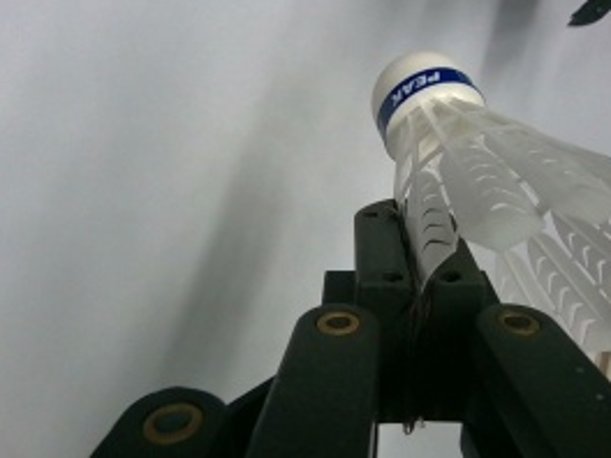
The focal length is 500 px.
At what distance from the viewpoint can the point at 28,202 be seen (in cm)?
21.7

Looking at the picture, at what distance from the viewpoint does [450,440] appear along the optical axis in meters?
0.217

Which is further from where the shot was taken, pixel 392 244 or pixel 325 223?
pixel 325 223

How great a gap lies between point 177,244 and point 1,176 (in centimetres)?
7.6

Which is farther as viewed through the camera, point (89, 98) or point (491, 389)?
point (89, 98)

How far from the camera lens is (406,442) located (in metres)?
0.215

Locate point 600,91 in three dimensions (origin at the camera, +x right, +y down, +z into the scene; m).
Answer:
(0.161, -0.075, 0.259)

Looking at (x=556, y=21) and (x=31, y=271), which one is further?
(x=556, y=21)

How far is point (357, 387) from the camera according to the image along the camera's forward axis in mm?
61

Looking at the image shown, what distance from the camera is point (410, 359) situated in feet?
0.267

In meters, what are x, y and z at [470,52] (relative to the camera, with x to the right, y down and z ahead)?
(0.086, -0.092, 0.253)

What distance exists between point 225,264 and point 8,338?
0.287 ft

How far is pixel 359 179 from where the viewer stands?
9.23 inches

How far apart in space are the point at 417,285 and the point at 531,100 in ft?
0.690

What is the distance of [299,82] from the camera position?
9.44 inches

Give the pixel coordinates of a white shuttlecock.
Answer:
(510,181)

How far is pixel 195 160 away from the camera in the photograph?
22.8 cm

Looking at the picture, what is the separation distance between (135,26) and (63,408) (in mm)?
166
